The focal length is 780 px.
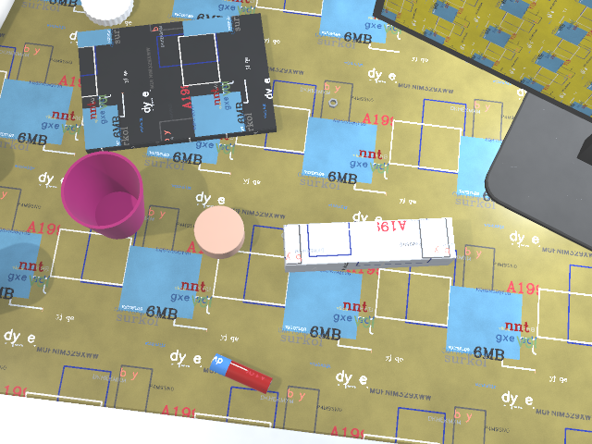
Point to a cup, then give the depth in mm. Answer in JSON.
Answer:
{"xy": [104, 194], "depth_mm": 868}

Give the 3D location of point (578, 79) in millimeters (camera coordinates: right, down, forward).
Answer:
(268, -136, 741)

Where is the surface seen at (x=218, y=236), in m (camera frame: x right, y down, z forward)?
(-0.083, 0.015, 0.840)

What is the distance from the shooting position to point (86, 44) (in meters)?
0.91

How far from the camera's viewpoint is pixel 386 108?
2.999 ft

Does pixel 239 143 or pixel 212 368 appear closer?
pixel 212 368

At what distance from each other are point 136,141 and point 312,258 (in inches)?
9.54

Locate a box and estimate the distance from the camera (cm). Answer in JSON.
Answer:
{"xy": [368, 244], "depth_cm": 83.1}

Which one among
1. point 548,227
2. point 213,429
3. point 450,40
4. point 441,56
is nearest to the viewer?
point 450,40

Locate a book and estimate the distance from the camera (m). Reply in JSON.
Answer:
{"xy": [175, 83], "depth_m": 0.901}

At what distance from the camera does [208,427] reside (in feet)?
4.70

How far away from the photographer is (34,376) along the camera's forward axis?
82.1 centimetres

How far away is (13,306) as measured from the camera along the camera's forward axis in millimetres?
839

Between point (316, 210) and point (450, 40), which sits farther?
point (316, 210)

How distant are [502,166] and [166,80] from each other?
397 mm

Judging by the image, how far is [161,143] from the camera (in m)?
0.89

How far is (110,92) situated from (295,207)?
0.25m

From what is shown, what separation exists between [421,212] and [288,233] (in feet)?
0.53

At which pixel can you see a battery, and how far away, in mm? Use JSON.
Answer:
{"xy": [240, 374], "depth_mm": 811}

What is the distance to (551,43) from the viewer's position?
71.4 centimetres

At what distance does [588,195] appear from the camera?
2.900 ft
